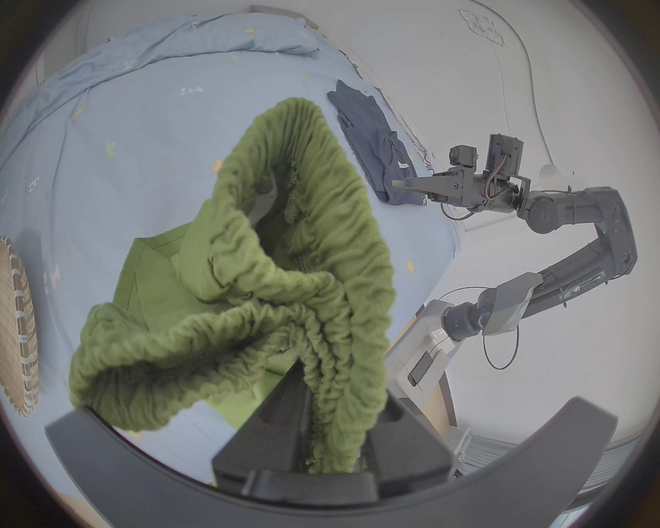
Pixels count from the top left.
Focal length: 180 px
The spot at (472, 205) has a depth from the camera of 7.6 inches.
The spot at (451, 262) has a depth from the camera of 22.0 inches.
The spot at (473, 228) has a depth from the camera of 23.7 inches.
